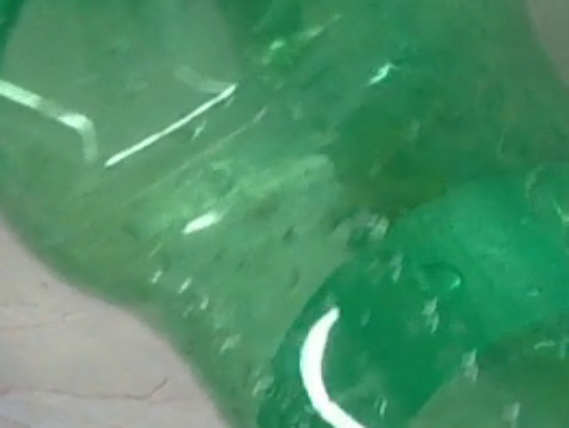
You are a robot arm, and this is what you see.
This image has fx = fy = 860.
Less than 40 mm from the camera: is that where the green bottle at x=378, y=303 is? No.
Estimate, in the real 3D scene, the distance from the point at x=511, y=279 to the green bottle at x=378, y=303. 13 mm.
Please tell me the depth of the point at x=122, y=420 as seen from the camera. 192 mm.
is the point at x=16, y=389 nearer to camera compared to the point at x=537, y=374 No.
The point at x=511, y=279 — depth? 81 mm.
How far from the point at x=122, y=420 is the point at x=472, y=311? 128 mm.
